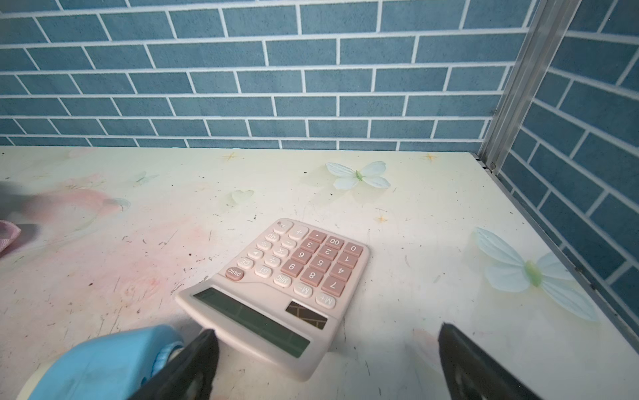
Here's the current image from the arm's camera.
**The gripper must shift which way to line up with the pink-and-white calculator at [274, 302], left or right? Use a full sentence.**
The side of the gripper that the pink-and-white calculator at [274, 302] is on is the left.

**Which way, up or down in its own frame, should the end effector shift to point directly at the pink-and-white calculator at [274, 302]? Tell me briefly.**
Move the gripper down.

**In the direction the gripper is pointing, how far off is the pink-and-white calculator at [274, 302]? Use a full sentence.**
Moving straight along its axis, the tool tip reaches the level of the pink-and-white calculator at [274, 302] after 71 mm.

